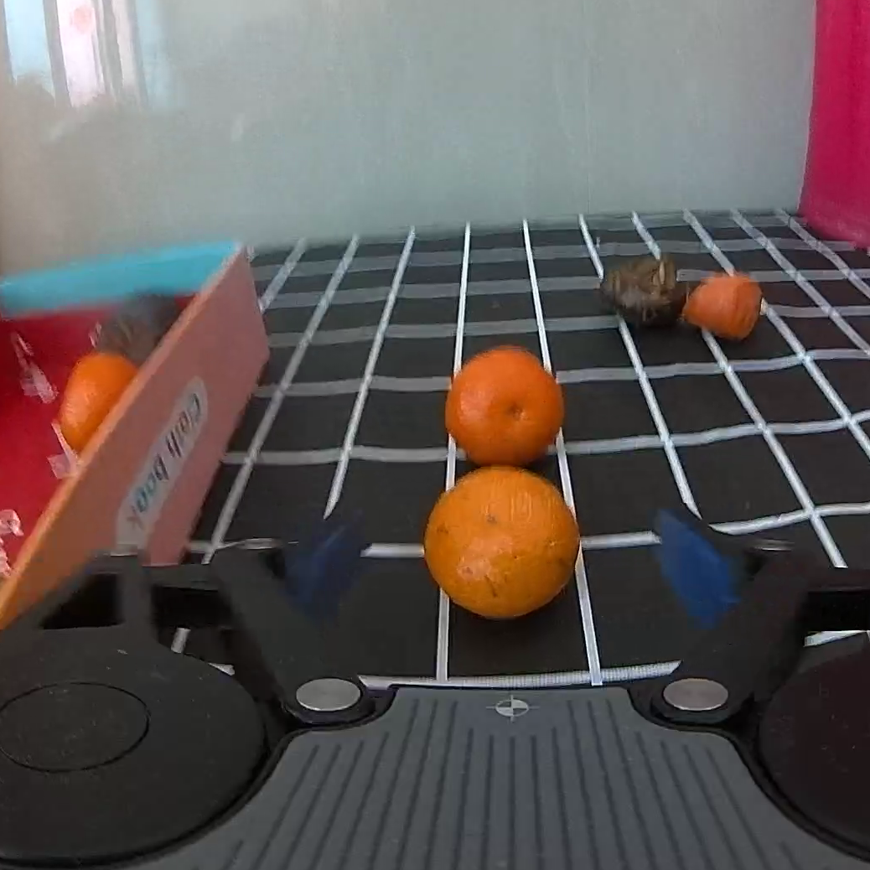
More than 9 cm wide: is that true of the dark wrinkled fruit near (645, 293)? Write 1 for yes and 0 for no.
=> 0
In three-dimensional space, how far apart are the small orange fruit near (100, 376) and the dark wrinkled fruit near (645, 293), in centimetres?
=> around 24.1 cm
Determine the physical width of the large orange near (501, 535). Give it in centimetres.
=> around 3.8 cm
For this image, determine the depth of the large orange near (501, 535). Give it in centimetres.
=> around 14.7 cm
Which of the dark wrinkled fruit near (645, 293) and the small orange fruit near (100, 376) is at the greater distance from the camera?
=> the dark wrinkled fruit
